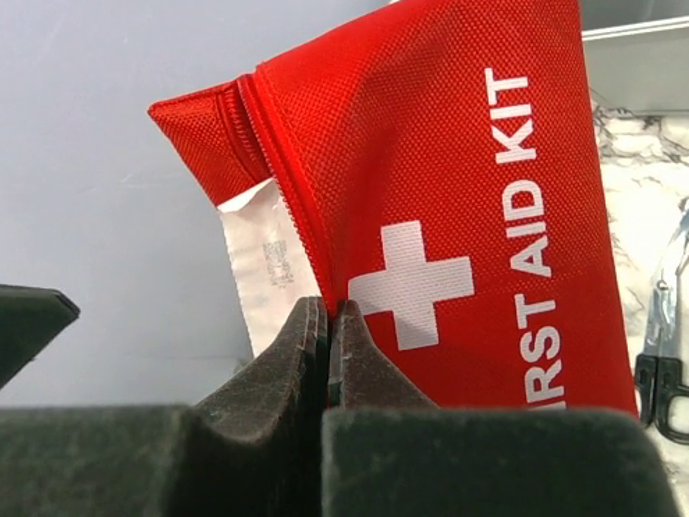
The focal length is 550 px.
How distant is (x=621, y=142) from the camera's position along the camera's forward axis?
374 millimetres

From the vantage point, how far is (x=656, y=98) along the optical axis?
0.327 metres

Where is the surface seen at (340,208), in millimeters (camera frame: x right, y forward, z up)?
(-1, 139, 13)

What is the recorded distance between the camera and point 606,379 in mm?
164

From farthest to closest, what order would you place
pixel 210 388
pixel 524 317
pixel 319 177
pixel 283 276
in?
pixel 210 388
pixel 283 276
pixel 524 317
pixel 319 177

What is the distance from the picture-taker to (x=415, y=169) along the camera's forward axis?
5.78 inches

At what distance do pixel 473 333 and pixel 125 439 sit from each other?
0.135 meters

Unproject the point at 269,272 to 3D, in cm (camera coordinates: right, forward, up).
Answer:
(-2.4, 17.9, -0.4)

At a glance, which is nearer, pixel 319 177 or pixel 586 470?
pixel 586 470

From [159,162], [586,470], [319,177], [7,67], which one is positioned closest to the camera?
[586,470]

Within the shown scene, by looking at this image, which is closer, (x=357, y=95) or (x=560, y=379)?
(x=357, y=95)

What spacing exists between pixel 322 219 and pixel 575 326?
0.271 ft

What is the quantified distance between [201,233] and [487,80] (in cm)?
54.8

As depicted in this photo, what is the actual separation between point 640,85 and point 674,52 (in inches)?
2.17

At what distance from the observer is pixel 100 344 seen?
2.079ft

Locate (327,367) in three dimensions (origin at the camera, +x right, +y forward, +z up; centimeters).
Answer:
(-0.3, 9.9, -1.9)

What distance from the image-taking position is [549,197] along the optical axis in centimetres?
15.1

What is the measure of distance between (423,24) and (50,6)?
495 millimetres

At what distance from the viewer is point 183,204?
628mm

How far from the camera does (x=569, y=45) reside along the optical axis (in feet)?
0.482

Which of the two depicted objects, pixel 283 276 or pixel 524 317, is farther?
pixel 283 276

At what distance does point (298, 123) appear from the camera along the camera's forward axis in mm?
136

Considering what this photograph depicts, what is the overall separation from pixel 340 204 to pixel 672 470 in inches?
11.55
